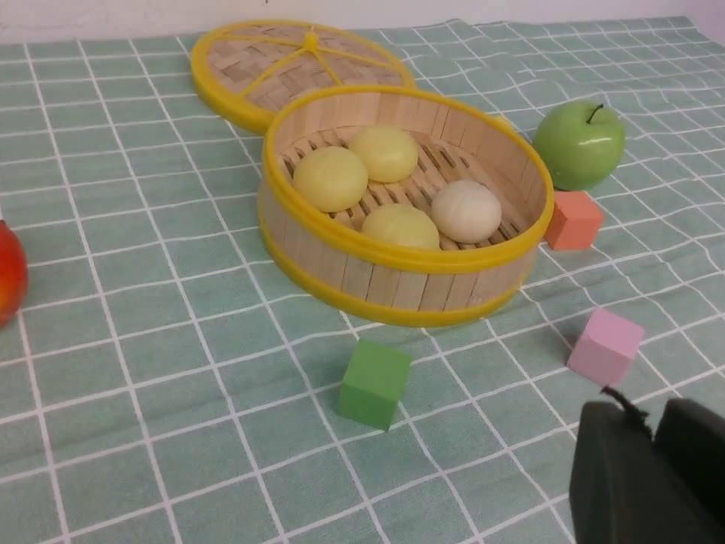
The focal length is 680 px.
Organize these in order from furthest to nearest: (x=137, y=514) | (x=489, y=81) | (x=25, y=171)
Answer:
1. (x=489, y=81)
2. (x=25, y=171)
3. (x=137, y=514)

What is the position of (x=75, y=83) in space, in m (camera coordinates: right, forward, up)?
(-0.261, 0.632, 0.172)

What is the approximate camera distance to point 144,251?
0.484 metres

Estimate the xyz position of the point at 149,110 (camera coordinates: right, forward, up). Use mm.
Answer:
(-192, 622, 145)

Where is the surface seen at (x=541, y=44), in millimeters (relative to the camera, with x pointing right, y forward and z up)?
(250, 955, 318)

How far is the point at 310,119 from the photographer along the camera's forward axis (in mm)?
563

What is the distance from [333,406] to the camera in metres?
0.415

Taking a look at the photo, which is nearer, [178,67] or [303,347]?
[303,347]

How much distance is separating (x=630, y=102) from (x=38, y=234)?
2.317 ft

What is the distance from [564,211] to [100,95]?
16.59 inches

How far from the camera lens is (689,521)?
8.3 centimetres

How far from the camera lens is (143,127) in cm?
60.1

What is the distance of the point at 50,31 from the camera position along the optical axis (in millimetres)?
683

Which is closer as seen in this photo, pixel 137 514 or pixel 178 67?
pixel 137 514

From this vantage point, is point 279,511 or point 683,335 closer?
point 279,511

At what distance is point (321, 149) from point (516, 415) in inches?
9.32

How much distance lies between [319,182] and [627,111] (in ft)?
1.695

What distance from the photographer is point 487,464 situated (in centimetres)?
40.8

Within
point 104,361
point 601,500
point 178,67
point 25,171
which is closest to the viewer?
point 601,500

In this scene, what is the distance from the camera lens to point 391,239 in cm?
44.8

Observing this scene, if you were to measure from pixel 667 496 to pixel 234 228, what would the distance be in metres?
0.462

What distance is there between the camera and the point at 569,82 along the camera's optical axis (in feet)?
2.848

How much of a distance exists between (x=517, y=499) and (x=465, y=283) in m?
0.140
